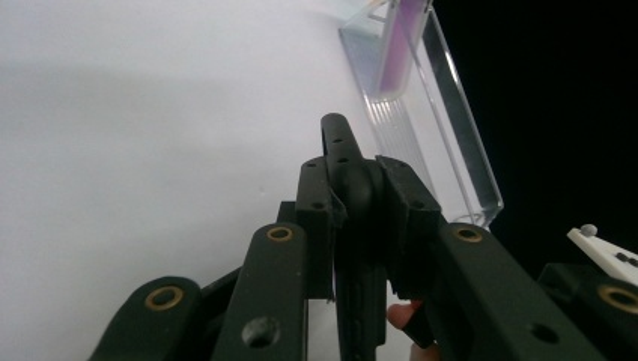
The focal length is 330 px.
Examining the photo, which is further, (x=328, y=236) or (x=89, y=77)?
(x=89, y=77)

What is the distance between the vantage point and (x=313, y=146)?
0.942ft

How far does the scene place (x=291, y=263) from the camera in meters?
0.06

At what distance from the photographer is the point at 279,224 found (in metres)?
0.08

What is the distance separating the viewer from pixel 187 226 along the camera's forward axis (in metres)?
0.19

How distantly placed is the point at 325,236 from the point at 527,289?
41mm

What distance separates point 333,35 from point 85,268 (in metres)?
0.31

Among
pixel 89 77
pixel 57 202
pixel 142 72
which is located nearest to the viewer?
pixel 57 202

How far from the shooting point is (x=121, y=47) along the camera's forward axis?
0.19 m

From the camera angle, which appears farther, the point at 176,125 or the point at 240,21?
the point at 240,21

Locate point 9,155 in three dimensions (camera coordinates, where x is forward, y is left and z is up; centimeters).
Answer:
(14.6, 13.9, 1.1)

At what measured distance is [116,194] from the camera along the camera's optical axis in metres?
0.17

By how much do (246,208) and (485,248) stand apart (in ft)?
0.58

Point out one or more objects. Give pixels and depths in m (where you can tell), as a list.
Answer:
- bin (452,142)
- case (423,131): 0.438 m

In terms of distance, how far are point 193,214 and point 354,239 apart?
0.445 feet

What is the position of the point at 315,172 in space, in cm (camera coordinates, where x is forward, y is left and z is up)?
(10.1, 0.1, 0.3)

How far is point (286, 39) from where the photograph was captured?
0.30 metres

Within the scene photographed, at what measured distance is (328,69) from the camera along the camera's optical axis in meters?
0.33
